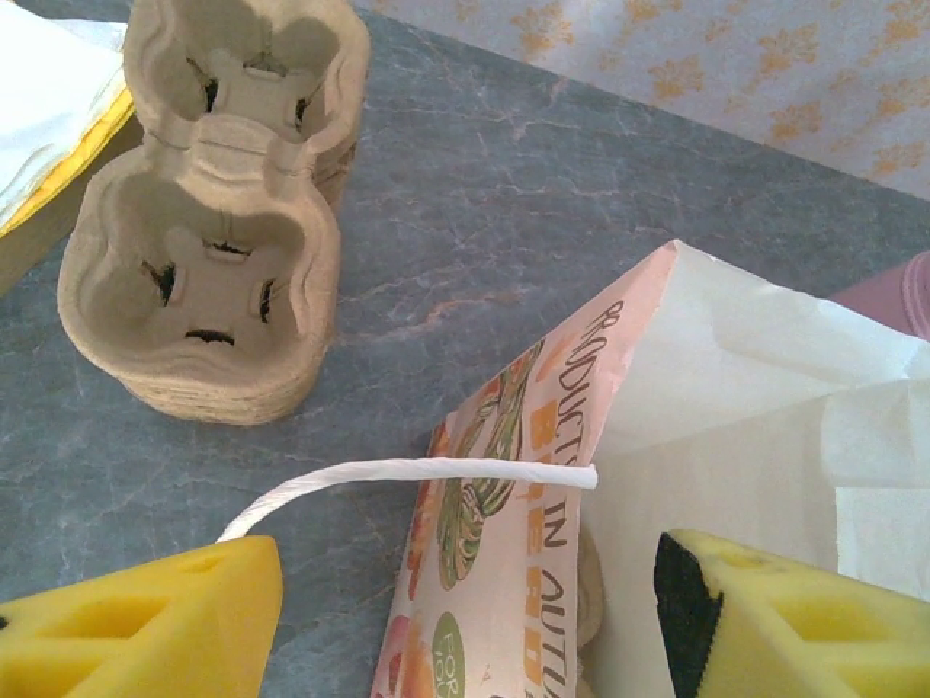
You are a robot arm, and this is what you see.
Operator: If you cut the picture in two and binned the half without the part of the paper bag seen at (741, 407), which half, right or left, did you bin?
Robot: left
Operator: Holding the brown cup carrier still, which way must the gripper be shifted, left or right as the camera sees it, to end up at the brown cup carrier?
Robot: left
